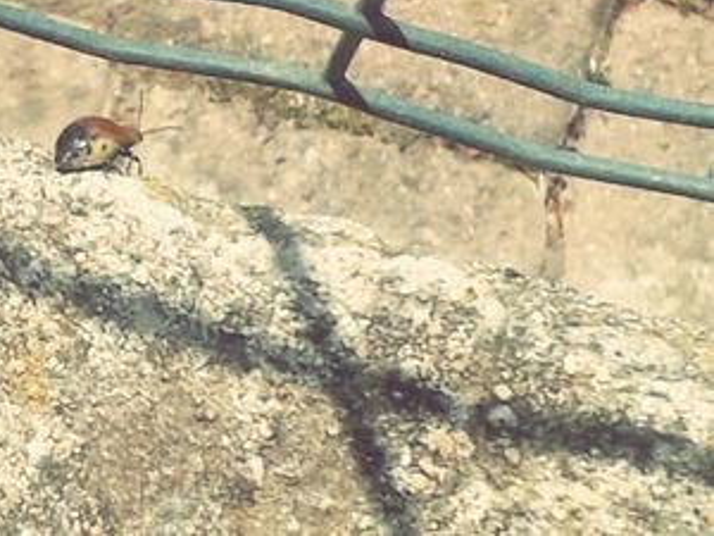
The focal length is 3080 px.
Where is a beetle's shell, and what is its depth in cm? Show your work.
Pixel: (94, 144)
Endpoints: (53, 153), (141, 134)
Size in the image = √((141 - 53)² + (153 - 134)²) = 90 px
Real size ≈ 1.1 cm
Distance from the camera = focal length × real size / size in the image = 3080 × 1.1 / 90 = 37.6 cm
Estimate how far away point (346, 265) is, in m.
0.361
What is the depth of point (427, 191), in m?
0.397
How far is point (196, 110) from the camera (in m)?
0.396
